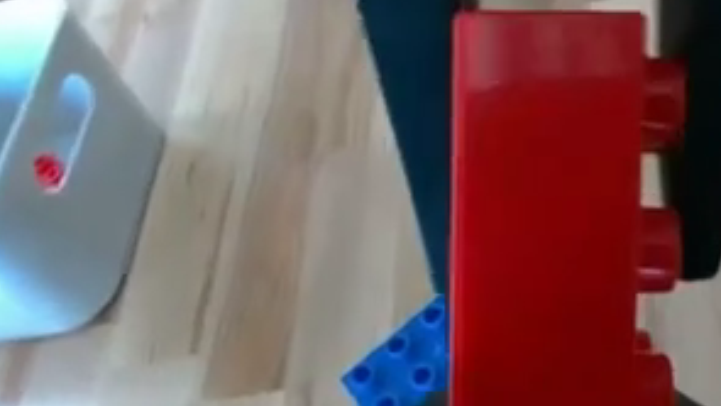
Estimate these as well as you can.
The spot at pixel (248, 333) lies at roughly 13 in from the camera.
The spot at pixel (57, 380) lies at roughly 15 in from the camera.
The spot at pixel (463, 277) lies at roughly 3 in from the camera.
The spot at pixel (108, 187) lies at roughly 15 in from the camera.
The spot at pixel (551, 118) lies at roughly 3 in from the camera.
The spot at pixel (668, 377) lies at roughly 3 in from the camera.
